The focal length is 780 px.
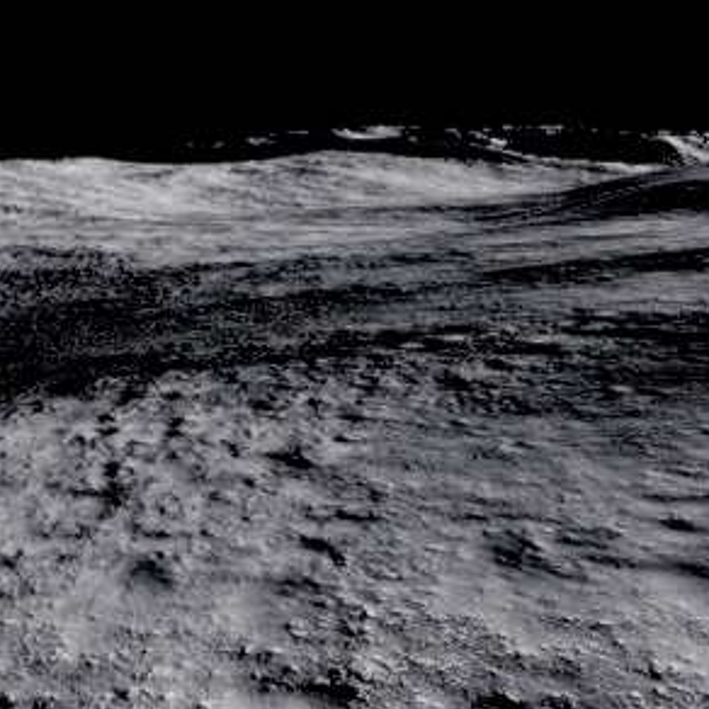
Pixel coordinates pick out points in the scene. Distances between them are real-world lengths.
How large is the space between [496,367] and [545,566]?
11610 millimetres

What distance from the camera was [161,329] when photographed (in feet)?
136

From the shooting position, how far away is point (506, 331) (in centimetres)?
2436

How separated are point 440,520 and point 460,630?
290 cm

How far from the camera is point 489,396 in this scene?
1659 centimetres

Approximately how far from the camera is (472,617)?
7.13 m

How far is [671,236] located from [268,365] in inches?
1209

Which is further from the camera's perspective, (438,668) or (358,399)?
(358,399)

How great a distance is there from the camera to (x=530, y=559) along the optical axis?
8344 mm

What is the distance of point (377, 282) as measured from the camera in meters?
46.2

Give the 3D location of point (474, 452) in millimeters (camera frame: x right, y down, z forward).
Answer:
(1903, 1637, 12723)

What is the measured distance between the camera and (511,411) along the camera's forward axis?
1515 cm

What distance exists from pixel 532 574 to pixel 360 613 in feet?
6.09

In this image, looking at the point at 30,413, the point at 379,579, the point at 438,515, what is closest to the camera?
the point at 379,579

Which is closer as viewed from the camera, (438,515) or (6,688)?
(6,688)

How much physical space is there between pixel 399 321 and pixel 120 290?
133 feet

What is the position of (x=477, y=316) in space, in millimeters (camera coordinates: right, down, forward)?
(4302, -1246, 28586)

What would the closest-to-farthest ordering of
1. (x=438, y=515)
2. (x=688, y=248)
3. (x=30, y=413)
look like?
(x=438, y=515)
(x=30, y=413)
(x=688, y=248)

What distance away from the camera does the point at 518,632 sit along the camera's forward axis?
6.79 metres

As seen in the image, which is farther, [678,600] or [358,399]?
[358,399]

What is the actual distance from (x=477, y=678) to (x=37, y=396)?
2505 centimetres

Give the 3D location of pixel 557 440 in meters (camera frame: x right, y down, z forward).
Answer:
(3.24, 1.45, 12.89)

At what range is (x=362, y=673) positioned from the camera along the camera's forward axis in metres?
6.29
